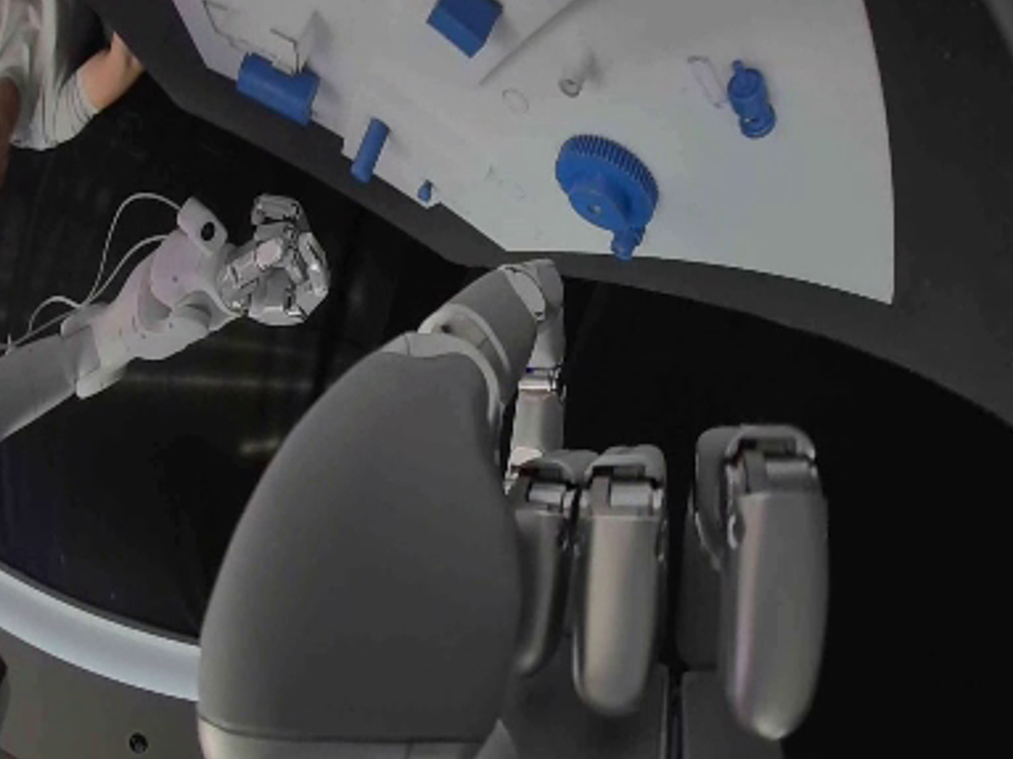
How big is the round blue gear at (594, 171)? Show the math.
True size: about 6.0 cm
Edge pixels: (566, 141), (646, 226)
Size in the image = sqrt((646 - 566)^2 + (226 - 141)^2) = 117 px
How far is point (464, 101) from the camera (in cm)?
18.2
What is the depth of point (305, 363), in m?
1.014
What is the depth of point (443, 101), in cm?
18.9
